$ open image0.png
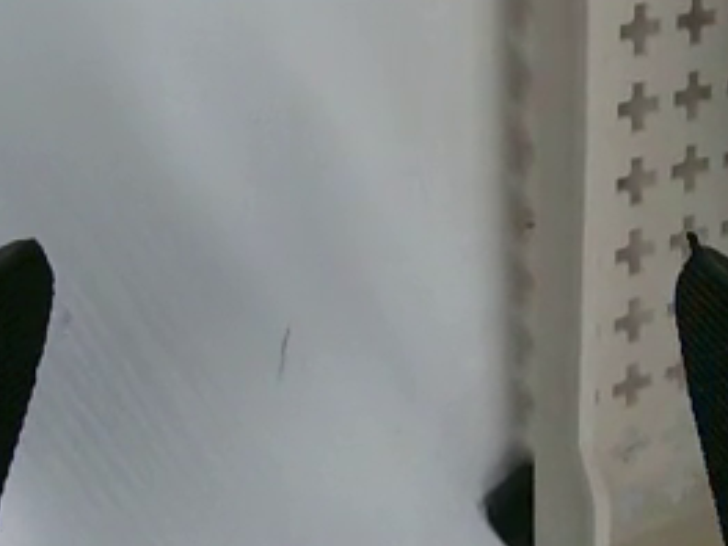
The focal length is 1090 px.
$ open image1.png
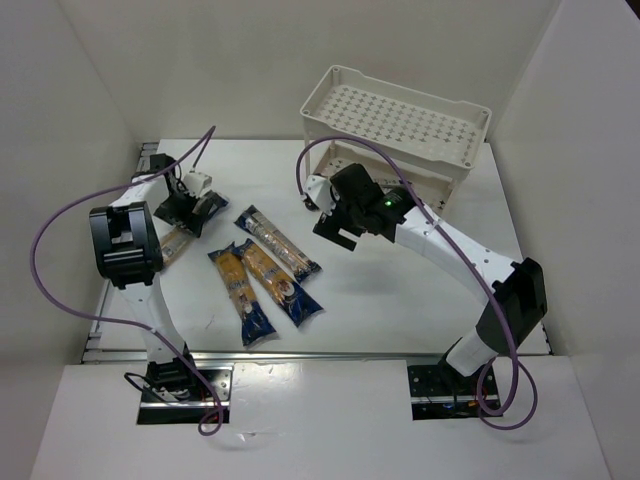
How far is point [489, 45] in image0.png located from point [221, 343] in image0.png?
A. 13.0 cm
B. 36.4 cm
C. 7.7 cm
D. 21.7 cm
A. 13.0 cm
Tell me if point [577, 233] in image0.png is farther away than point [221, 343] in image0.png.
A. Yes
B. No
B. No
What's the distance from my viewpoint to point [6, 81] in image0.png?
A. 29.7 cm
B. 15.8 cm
A. 29.7 cm
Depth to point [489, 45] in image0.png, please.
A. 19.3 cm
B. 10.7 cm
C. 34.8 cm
C. 34.8 cm
